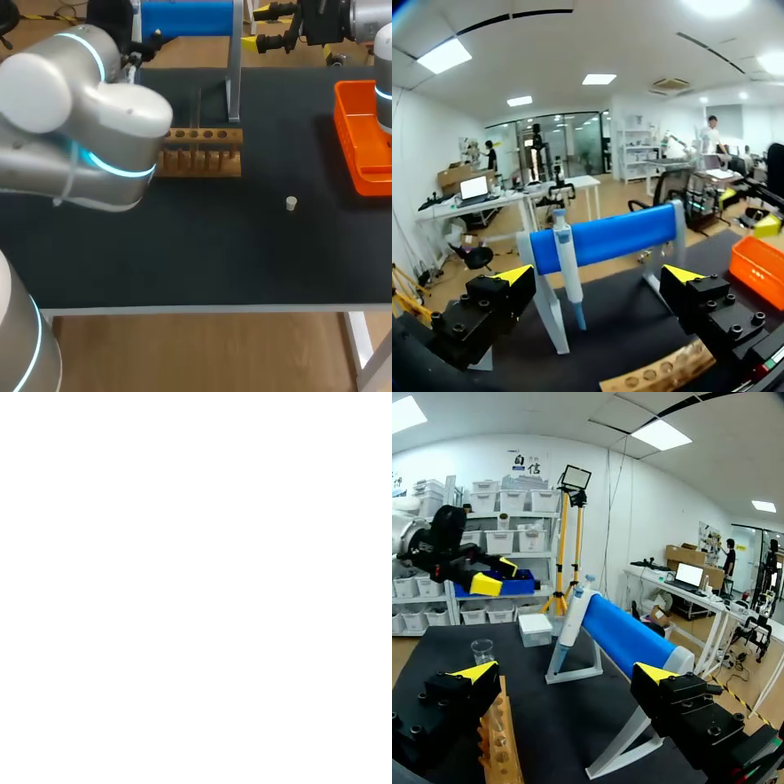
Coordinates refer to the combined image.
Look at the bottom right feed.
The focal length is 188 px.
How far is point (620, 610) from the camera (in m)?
0.281
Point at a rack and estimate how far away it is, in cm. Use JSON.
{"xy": [500, 748], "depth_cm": 20.1}
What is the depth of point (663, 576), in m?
1.958
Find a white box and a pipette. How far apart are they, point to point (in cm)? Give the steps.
White box: at (534, 628), depth ≈ 63.4 cm
Pipette: at (568, 631), depth ≈ 36.2 cm
Difference across the image ≈ 12.2 cm
Depth difference = 63.4 - 36.2 = 27.2 cm
Total distance = sqrt(difference across the image^2 + depth difference^2) = sqrt(12.2^2 + 27.2^2) = 29.8 cm
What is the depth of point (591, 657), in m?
0.590
